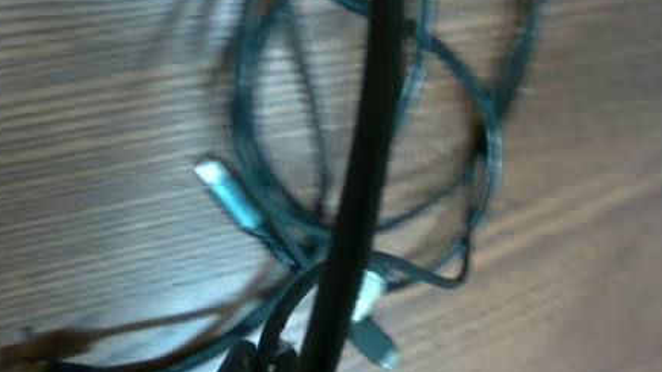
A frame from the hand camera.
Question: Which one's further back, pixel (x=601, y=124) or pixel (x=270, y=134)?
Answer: pixel (x=601, y=124)

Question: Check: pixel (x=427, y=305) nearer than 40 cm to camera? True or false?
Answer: true

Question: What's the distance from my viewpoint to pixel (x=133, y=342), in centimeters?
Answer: 18.1 cm

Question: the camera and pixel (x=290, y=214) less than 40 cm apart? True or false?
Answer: true

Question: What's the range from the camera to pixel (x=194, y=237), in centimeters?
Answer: 17.9 cm

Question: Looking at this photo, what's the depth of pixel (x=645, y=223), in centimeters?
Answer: 25.7 cm

